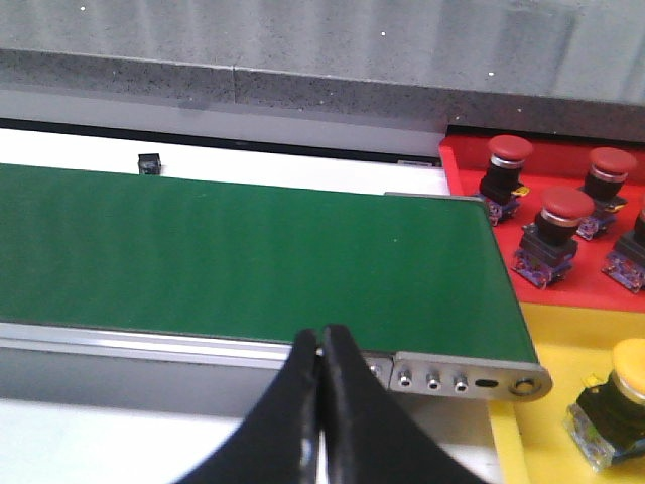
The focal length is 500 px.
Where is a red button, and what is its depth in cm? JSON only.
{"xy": [507, 146], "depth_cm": 42.3}
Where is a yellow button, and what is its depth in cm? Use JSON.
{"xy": [628, 355], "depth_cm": 25.1}
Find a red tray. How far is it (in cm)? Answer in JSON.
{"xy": [556, 163], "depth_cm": 52.4}
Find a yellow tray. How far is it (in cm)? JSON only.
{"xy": [574, 338], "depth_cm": 34.7}
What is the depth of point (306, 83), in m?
0.49
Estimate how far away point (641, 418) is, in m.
0.25
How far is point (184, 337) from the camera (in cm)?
25.8
